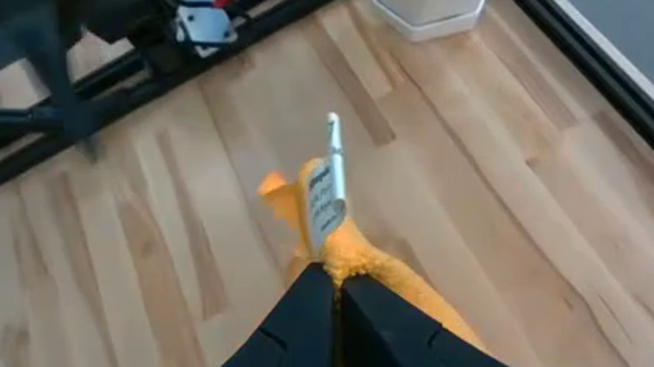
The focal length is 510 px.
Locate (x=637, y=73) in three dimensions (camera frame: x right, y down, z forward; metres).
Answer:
(0.293, -0.104, 0.498)

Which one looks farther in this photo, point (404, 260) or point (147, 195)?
point (147, 195)

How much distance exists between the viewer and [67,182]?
0.590 metres

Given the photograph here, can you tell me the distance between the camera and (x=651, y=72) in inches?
53.96

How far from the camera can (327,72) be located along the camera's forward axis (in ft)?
1.884

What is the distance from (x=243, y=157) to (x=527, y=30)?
32.6 cm

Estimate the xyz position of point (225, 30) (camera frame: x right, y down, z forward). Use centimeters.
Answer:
(-12.1, -18.0, 59.7)

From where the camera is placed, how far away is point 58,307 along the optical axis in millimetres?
524

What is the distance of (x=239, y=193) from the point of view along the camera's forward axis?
0.534m

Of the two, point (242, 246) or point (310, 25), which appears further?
point (310, 25)

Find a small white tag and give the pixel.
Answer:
(330, 190)

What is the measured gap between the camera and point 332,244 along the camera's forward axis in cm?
10.2

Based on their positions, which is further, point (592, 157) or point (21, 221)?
point (21, 221)

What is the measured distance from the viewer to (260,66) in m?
0.599

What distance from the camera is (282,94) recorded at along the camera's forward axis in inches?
22.66

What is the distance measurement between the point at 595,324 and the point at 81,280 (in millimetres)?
496

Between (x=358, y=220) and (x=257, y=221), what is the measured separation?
10.4cm

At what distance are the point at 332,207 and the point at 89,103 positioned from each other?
57.4 centimetres
